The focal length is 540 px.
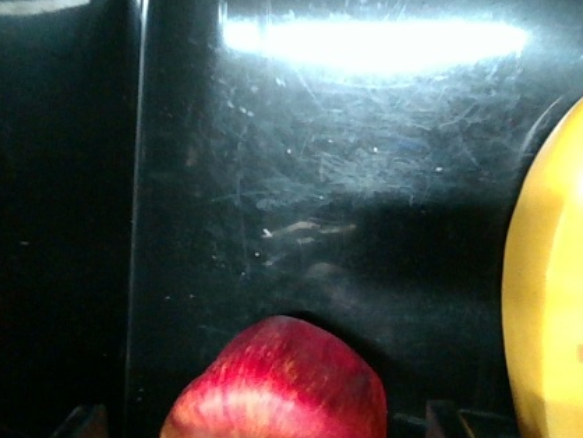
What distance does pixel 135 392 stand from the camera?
0.226 meters

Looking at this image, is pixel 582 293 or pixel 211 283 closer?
pixel 582 293

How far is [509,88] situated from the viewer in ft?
0.574

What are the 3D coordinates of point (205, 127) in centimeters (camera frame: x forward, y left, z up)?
(20.0, 3.2, 3.4)

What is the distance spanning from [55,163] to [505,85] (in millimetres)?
146

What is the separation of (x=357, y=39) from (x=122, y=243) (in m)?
0.115

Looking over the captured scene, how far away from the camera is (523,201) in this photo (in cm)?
16.5

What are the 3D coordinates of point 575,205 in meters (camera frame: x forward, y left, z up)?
(0.144, -0.077, 0.004)

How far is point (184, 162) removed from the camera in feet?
0.671

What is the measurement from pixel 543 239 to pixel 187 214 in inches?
4.91

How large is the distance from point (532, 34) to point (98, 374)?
19.5 centimetres

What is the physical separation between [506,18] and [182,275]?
0.148 m

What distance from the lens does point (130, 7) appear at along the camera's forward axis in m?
0.193

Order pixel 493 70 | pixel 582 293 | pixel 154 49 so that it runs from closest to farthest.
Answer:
pixel 582 293, pixel 493 70, pixel 154 49

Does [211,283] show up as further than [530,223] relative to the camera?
Yes

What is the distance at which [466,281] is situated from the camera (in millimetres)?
189

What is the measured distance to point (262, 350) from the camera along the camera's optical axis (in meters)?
0.158

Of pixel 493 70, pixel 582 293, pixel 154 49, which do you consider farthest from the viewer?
pixel 154 49

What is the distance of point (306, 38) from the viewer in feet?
0.613

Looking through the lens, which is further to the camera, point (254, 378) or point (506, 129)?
point (506, 129)

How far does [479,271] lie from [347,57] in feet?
0.286

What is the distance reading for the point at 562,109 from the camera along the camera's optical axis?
0.173m

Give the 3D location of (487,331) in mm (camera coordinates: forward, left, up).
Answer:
(190, -70, -40)
